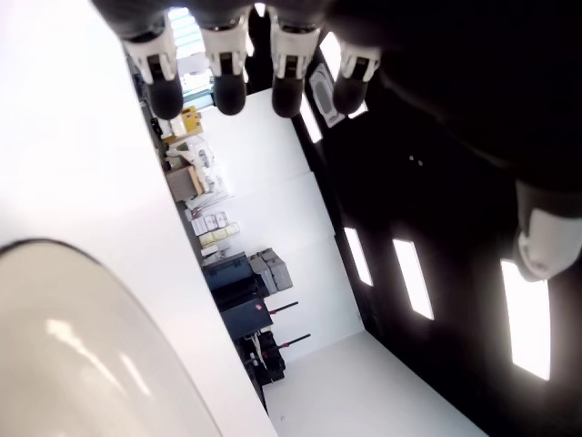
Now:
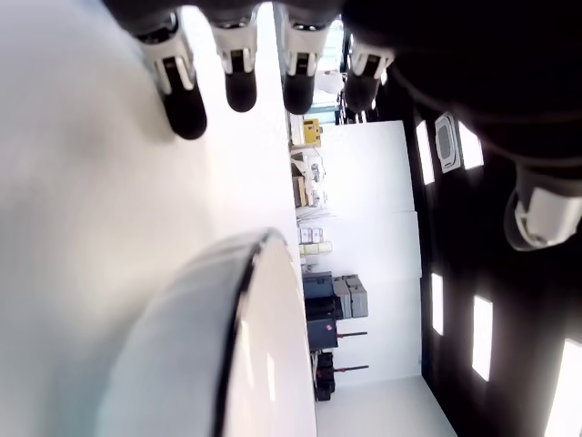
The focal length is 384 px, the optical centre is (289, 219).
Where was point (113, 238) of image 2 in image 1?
out of view
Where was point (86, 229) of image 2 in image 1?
out of view
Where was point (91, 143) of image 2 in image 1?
out of view
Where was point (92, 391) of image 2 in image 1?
out of view
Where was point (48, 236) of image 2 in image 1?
out of view
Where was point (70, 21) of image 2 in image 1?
out of view
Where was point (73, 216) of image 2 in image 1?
out of view
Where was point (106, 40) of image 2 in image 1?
out of view
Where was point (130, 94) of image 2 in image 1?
out of view
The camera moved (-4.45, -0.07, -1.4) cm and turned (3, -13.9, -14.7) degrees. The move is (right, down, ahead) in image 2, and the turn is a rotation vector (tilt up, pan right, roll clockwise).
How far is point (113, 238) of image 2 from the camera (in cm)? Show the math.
Match in image 1: out of view, so can't triangulate
Depth ~ 8.2 cm
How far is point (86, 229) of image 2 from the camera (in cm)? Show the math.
Match in image 1: out of view, so can't triangulate
Depth ~ 7.1 cm
